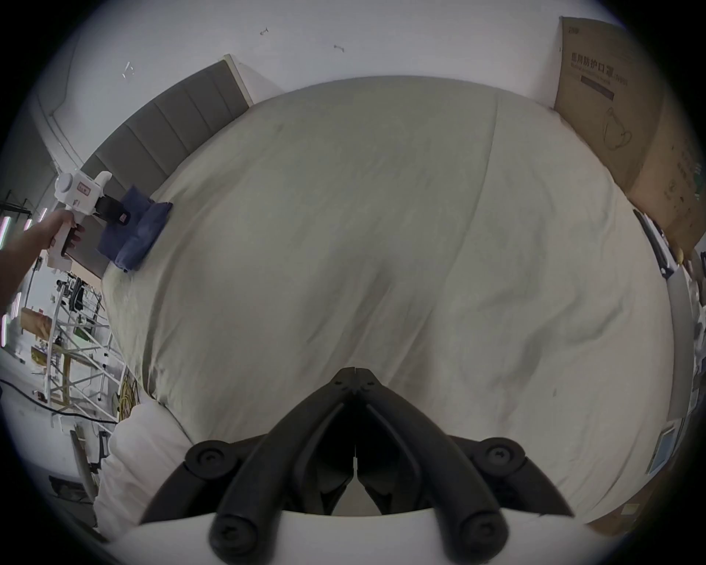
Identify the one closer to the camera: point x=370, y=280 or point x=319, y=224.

point x=370, y=280

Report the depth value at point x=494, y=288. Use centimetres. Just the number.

14.9

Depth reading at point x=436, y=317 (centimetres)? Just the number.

15.2

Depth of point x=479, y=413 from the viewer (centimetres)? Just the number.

11.6

